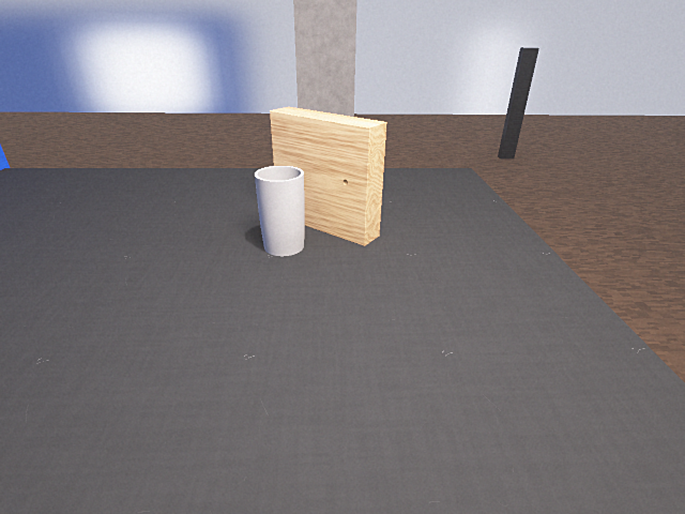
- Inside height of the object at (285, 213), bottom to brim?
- 0.091 m.
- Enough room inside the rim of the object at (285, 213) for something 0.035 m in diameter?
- Yes.
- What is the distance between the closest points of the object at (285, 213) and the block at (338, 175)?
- 0.034 m.
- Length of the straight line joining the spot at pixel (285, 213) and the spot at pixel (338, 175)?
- 0.085 m.
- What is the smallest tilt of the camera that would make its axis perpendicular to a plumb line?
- 30°.
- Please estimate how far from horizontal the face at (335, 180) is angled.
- 90°.
